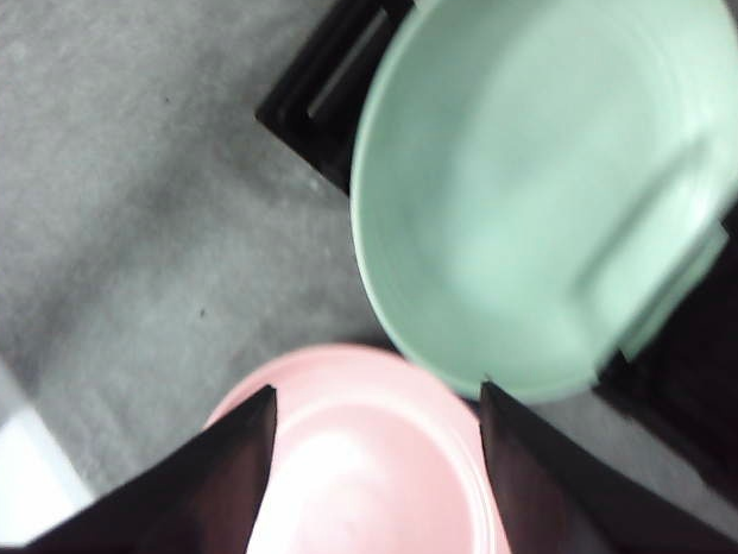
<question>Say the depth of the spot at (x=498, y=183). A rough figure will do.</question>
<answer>25 centimetres</answer>
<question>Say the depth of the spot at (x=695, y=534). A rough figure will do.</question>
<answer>7 centimetres</answer>
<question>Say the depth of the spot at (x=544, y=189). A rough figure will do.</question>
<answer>26 centimetres</answer>
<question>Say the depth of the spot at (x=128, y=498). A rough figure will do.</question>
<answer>8 centimetres</answer>
